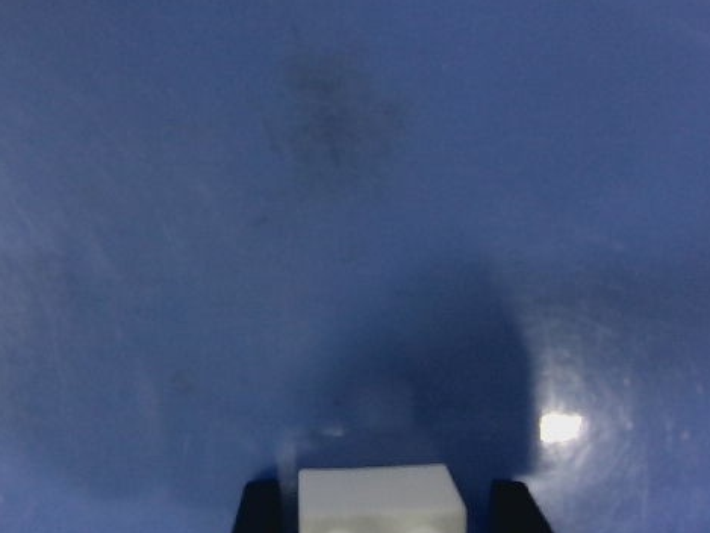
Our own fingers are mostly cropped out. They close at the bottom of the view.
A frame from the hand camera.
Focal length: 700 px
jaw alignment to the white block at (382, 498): left: 3 mm and up: 12 mm
